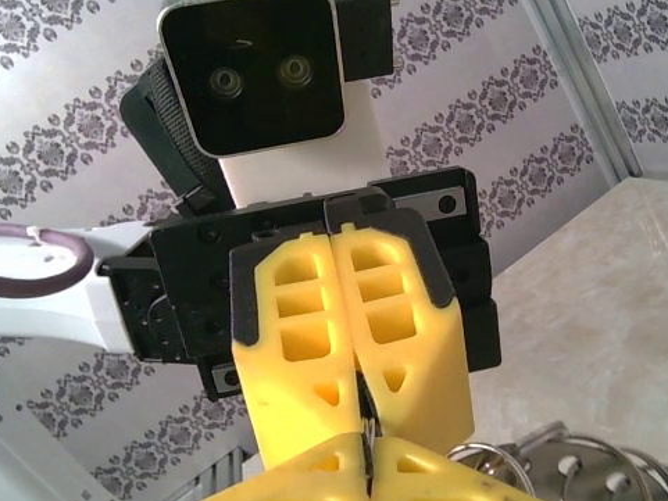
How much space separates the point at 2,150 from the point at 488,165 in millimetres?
641

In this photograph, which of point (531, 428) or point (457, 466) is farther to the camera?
point (531, 428)

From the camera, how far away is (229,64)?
0.15 meters

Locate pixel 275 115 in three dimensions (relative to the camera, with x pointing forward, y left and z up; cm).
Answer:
(15.7, 1.6, 3.8)

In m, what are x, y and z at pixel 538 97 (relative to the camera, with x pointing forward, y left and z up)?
(0.795, -0.304, 0.227)

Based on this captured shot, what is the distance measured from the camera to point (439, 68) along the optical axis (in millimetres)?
761

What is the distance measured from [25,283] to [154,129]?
0.390ft

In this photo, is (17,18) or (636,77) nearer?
(17,18)

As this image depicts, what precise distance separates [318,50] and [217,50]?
1.03 inches

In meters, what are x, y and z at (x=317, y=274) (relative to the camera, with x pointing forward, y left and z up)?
(0.136, 0.004, -0.006)

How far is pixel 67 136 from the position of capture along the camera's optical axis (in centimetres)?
69.2

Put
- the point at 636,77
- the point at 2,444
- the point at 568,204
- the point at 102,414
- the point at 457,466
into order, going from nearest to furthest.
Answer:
the point at 457,466 → the point at 2,444 → the point at 636,77 → the point at 102,414 → the point at 568,204

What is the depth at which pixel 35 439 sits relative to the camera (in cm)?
42.5

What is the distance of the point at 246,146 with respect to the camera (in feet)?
0.54

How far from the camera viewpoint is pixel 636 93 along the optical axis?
727 millimetres

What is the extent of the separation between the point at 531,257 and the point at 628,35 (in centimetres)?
31.6

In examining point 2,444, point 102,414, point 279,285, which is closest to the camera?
point 279,285

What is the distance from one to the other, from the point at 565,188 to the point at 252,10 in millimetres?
795

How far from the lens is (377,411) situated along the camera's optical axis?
0.10 metres

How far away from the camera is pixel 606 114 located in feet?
2.60

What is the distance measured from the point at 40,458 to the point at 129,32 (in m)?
0.50

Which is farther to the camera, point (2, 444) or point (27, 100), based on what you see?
point (27, 100)

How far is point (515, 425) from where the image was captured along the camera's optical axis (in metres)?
0.52
